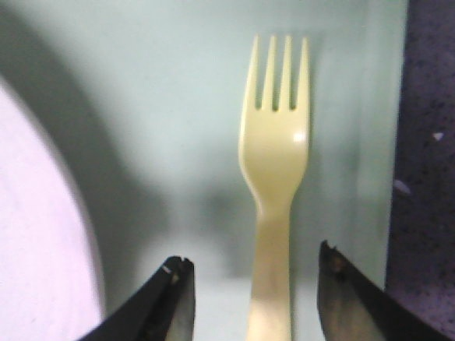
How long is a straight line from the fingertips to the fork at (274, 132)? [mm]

About 55 mm.

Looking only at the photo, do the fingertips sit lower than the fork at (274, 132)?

Yes.

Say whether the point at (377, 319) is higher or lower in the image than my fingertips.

Lower.

